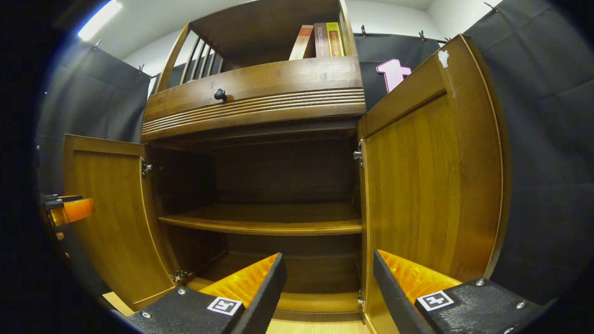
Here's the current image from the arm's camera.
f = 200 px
The inner shelf @ column 270, row 221 or point column 186, row 117, which one's closer?
Answer: Point column 186, row 117
Find the depth of point column 375, row 46.
Answer: Around 929 mm
Give me the direct distance from point column 432, row 87 to point column 439, row 102.
Answer: Around 14 mm
